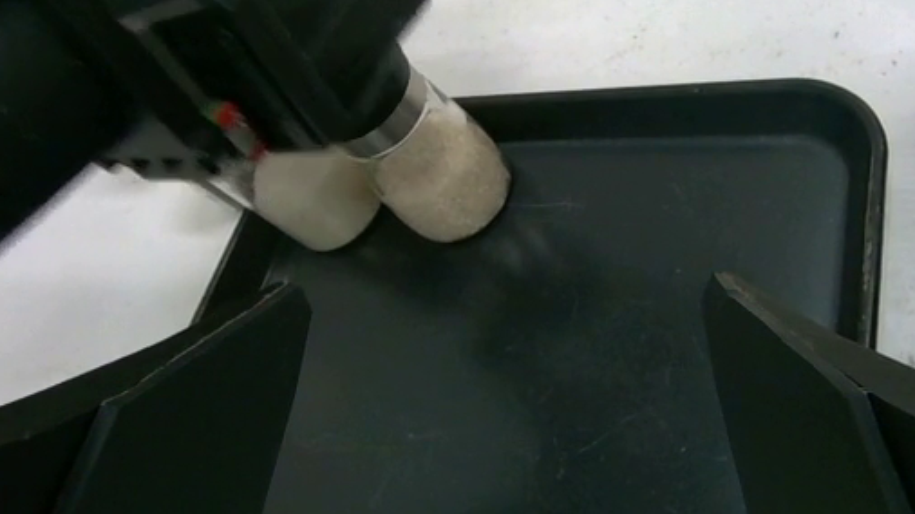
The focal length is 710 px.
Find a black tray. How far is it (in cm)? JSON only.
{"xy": [507, 453], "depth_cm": 30.0}
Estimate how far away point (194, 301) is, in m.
0.440
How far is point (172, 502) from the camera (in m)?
0.093
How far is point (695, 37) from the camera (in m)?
0.370
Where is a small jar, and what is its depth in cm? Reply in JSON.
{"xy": [442, 176], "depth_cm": 33.3}
